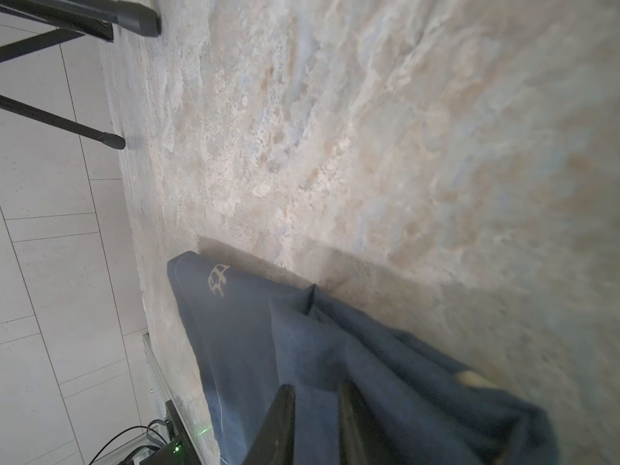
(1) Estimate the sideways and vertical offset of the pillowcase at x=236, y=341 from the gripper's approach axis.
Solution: It's 0.058 m left and 0.051 m down in the gripper's frame.
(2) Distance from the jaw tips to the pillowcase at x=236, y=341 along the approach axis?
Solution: 0.071 m more.
